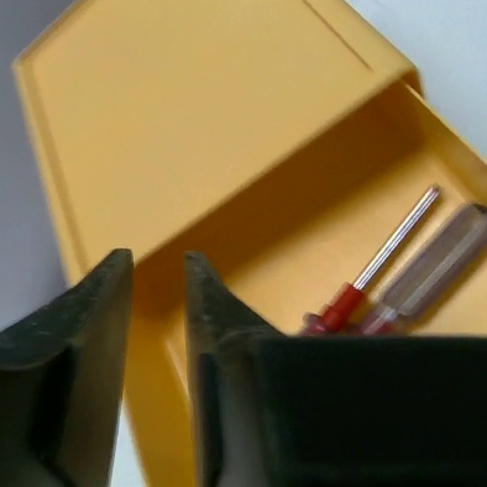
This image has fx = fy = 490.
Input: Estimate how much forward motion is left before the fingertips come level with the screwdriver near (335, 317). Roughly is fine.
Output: Approximately 2 centimeters
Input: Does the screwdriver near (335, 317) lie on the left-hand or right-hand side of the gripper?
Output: Right
